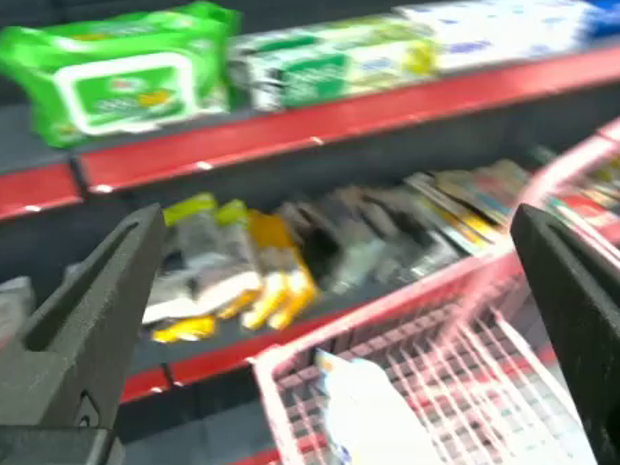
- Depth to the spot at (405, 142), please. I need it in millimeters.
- Depth: 978 millimeters.
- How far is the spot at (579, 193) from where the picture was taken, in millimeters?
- Roughly 973 millimeters.
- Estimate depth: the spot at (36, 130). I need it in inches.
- 19.7 inches from the camera.
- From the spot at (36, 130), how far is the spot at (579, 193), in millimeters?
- I'd say 987 millimeters.
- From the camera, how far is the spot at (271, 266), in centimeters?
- Around 80.8 centimeters.
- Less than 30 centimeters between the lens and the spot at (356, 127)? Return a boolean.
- false
